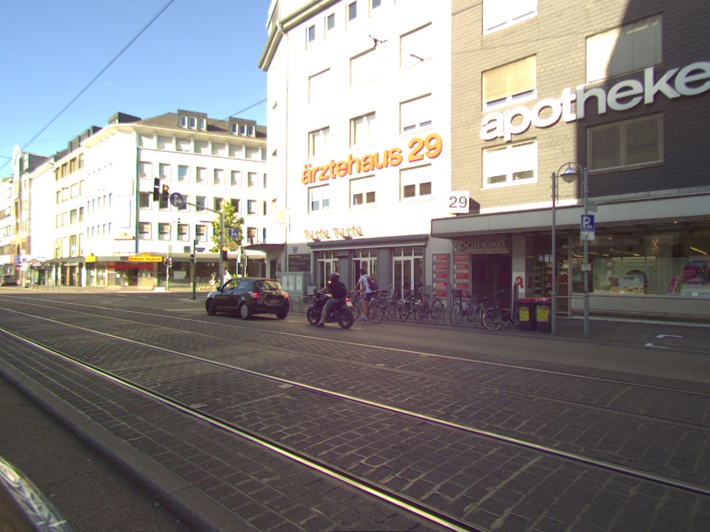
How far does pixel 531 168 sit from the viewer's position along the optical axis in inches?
637

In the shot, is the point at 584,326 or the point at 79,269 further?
the point at 79,269

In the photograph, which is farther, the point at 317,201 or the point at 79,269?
the point at 79,269

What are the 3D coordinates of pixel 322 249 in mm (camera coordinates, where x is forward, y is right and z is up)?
(24140, -1754, 877)

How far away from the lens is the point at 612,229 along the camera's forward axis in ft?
46.8

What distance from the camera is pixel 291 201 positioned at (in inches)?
1031

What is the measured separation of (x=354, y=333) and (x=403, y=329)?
7.23 feet

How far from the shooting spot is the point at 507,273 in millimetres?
18953

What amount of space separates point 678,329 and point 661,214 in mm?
3401

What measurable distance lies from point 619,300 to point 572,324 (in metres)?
1.79

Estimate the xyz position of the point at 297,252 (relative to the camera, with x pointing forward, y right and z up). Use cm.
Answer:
(2564, -330, 76)

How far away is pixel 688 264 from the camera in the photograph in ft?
42.4

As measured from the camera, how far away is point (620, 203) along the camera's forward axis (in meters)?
12.7

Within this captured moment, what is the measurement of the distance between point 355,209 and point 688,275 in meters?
14.4

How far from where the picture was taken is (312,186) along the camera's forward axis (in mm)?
24845

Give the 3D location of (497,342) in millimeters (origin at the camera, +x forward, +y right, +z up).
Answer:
(10697, 3481, -1809)

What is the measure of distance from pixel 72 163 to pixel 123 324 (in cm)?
5393

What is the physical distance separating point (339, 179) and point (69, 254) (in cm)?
4942

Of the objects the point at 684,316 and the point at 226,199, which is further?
the point at 226,199

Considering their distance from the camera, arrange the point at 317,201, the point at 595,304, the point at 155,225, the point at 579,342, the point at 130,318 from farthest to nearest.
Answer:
1. the point at 155,225
2. the point at 317,201
3. the point at 130,318
4. the point at 595,304
5. the point at 579,342

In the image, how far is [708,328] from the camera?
1233 cm

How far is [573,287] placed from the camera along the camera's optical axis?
59.9ft

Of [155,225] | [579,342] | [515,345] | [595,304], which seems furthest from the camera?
[155,225]
